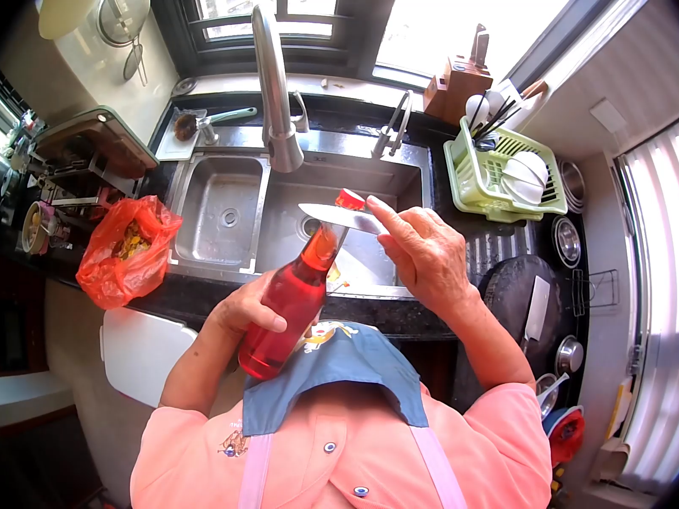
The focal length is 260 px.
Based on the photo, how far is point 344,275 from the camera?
0.87 m

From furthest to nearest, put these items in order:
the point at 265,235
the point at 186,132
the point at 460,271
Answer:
the point at 265,235
the point at 186,132
the point at 460,271

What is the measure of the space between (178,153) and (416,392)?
82.3cm

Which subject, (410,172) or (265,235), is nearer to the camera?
(410,172)

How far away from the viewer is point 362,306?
0.62 m

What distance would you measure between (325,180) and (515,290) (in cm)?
69.4

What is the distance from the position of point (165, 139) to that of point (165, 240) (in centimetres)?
34.9

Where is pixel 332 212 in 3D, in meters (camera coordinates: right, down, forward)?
(-0.007, -0.041, 0.253)

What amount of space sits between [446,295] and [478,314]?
7.1 centimetres

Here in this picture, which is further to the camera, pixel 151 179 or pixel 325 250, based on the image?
pixel 151 179

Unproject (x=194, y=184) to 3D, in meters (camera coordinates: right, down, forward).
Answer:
(-0.477, -0.224, 0.738)

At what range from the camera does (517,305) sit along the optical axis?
2.023ft

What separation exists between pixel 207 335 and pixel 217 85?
74.2 cm

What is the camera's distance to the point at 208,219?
2.496 feet

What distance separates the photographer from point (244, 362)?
0.35 metres

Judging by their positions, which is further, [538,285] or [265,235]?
[265,235]

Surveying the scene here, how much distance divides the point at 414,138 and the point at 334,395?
749 mm

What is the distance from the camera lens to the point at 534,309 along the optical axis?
0.61m

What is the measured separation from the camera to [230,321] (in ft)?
1.04

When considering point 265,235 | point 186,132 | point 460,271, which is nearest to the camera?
point 460,271

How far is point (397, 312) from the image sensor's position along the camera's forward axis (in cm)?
62.2

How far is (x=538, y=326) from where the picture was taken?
1.987 feet

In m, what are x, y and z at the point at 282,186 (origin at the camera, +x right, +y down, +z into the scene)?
(-0.201, -0.237, 0.884)
